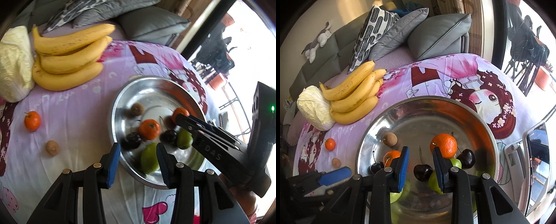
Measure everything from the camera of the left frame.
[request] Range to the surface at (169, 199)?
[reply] 15.4 centimetres
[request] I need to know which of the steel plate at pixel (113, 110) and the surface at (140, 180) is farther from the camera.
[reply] the steel plate at pixel (113, 110)
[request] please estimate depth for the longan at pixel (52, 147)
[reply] 12.1 centimetres
